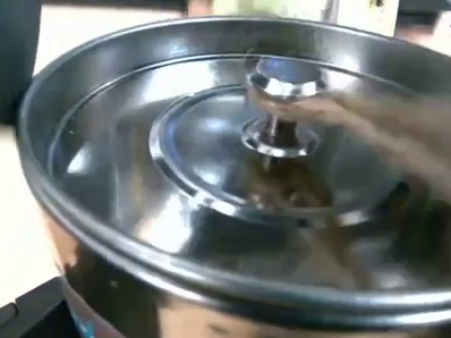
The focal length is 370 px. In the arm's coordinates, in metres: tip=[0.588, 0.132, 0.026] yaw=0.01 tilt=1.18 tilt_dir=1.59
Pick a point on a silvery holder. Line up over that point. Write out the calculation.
Silvery holder: pixel (274, 216)
Going straight down, the gripper lands at: (249, 267)
Gap right in the image ≈ 0.004 m
Gap up in the image ≈ -0.007 m (measured parallel to the ground, though from here the point appears above the landing spot)
Image right, in the arm's axes = (cos(yaw), sin(yaw)) = (cos(0.01), sin(0.01)) = (1.000, 0.010)
Image up, in the arm's axes = (-sin(yaw), cos(yaw)) = (-0.010, 1.000)
Move = gap right × image right + gap up × image up = 0.004 × (1.000, 0.010) + (-0.007) × (-0.010, 1.000) = (0.004, -0.007) m
New position = tip + move = (0.588, 0.132) + (0.004, -0.007) = (0.592, 0.125) m
Length of the move = √(0.004² + (-0.007)²) = 0.008 m
Lined up already (within 0.02 m)? 0.008 < 0.02, so yes
